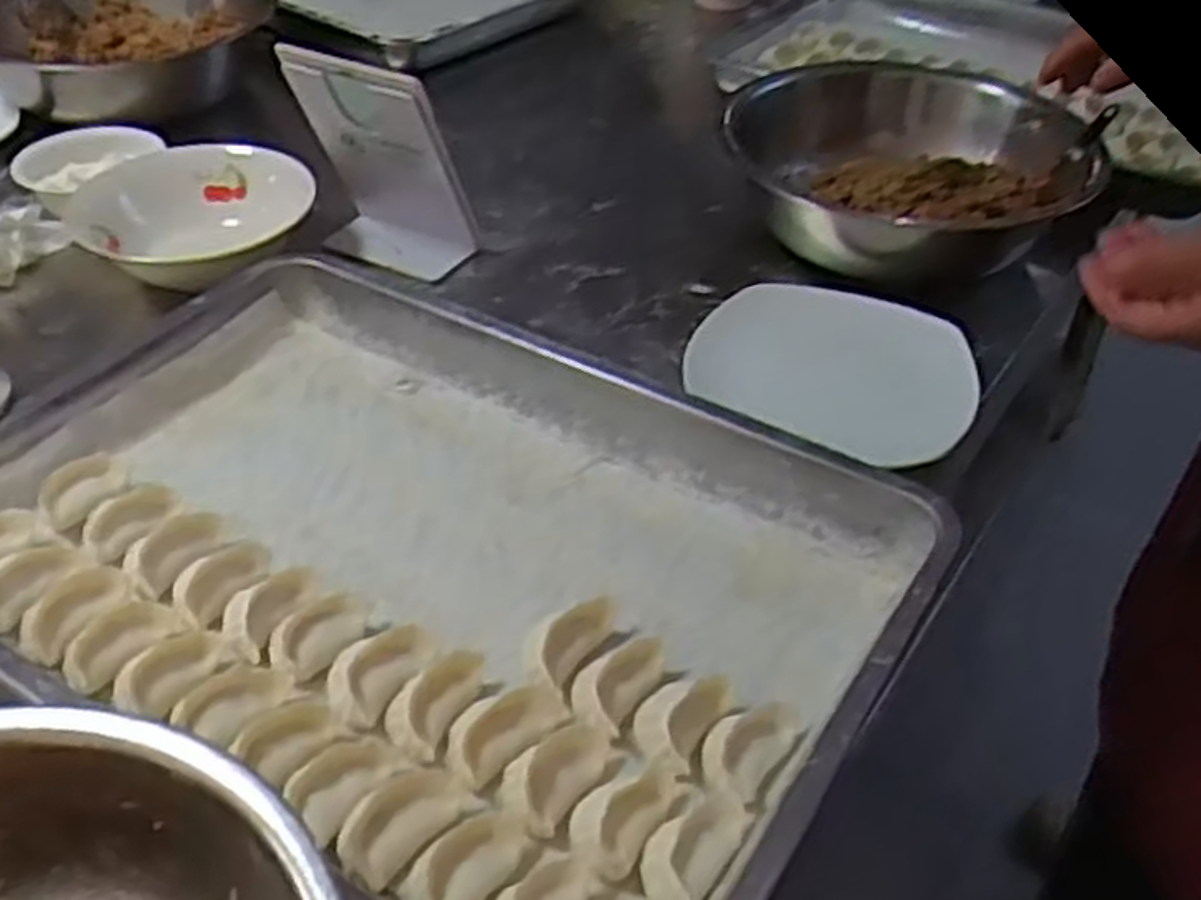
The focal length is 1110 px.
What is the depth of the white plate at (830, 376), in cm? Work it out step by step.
Opposite edges: (699, 323), (976, 414)
True size ≈ 18.7 cm
Size in the image = √((976 - 699)² + (414 - 323)²) = 292 px
Distance from the camera = focal length · true size / size in the image = 1110 · 18.7 / 292 = 71.1 cm
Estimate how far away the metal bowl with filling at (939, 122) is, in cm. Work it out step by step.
Opposite edges: (732, 158), (1110, 158)
True size ≈ 29.6 cm
Size in the image = 1110 - 732 = 378 px
Distance from the camera = focal length · true size / size in the image = 1110 · 29.6 / 378 = 86.9 cm
